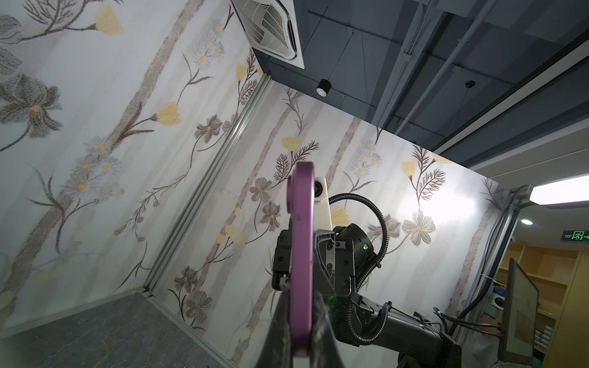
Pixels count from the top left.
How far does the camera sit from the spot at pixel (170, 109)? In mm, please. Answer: 607 mm
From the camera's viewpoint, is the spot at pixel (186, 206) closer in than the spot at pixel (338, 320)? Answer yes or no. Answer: no
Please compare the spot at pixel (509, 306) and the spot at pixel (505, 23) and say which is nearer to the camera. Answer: the spot at pixel (509, 306)
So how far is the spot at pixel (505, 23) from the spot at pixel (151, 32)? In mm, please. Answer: 2302 mm
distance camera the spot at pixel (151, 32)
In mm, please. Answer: 484 mm
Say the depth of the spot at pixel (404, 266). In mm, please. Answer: 715 mm
